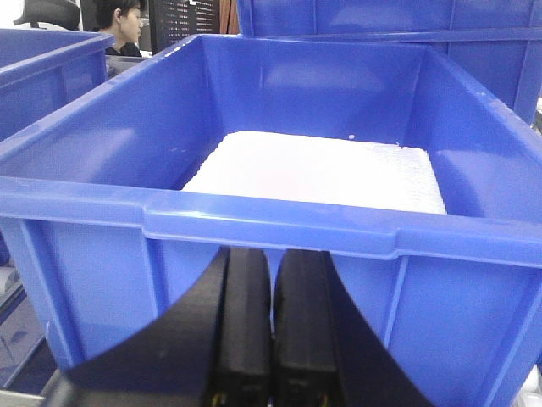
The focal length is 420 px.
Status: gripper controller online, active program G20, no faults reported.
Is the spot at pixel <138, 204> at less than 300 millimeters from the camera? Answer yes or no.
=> yes
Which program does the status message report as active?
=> G20
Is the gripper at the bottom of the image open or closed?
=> Nearly closed.
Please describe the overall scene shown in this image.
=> A large blue plastic bin with a flat white item lying inside it fills most of the view, and the dark fingers of a gripper extend in front of it. Other blue bins stand to the left and behind, and a person with dark hair is partly visible in the background.
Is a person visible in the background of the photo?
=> Yes, at the upper left.
